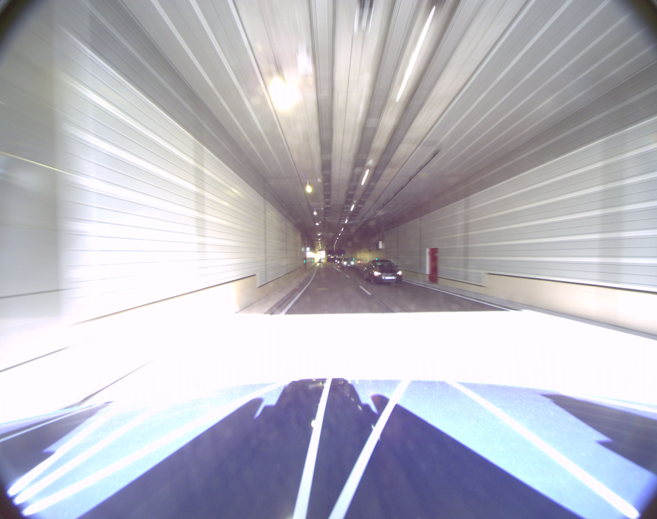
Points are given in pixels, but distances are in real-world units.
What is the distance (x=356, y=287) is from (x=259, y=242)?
20.9 feet

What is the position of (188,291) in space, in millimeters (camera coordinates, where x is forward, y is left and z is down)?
(4450, 2731, 559)

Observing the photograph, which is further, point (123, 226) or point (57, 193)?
point (123, 226)

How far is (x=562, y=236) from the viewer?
563 centimetres

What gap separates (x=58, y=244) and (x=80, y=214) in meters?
0.44

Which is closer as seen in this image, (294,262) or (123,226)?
(123,226)

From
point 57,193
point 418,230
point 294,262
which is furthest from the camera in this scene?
point 294,262

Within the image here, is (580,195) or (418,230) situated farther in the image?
(418,230)

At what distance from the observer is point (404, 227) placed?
706 inches

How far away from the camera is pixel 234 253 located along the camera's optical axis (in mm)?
6590

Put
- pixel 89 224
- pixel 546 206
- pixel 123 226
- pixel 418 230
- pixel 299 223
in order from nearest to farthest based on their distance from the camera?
1. pixel 89 224
2. pixel 123 226
3. pixel 546 206
4. pixel 418 230
5. pixel 299 223

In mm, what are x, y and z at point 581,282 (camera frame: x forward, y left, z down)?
(5211, -5683, 451)

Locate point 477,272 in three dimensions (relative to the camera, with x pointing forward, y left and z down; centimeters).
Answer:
(896, -573, 40)

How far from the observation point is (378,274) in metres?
13.5

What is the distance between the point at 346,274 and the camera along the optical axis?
23.5 meters

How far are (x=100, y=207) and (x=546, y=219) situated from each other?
910 centimetres

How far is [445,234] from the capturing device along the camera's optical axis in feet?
37.5

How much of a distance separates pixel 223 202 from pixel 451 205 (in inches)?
390

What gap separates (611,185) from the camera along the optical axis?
4.64m

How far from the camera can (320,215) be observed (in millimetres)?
18043

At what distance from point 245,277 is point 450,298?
7638 millimetres

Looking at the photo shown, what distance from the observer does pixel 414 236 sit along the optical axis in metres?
15.8

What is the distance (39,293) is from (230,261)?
4109 mm
